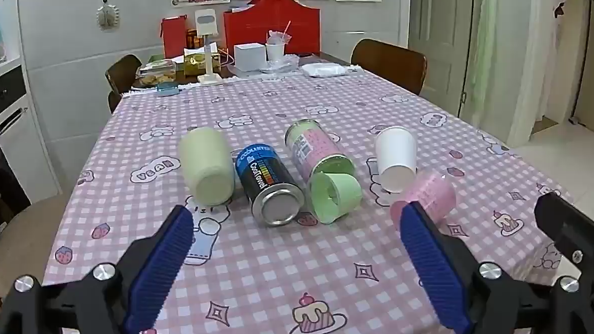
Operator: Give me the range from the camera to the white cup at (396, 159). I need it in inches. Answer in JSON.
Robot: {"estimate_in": 16.5}
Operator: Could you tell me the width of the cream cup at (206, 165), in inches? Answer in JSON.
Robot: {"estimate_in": 2.7}
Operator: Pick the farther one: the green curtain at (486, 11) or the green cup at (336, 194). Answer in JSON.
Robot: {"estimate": "green curtain"}
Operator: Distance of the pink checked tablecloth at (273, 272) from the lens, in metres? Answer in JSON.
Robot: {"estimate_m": 0.304}
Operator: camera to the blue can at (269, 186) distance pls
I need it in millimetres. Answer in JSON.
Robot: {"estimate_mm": 347}
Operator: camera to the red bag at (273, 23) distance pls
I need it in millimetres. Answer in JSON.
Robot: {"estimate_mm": 1249}
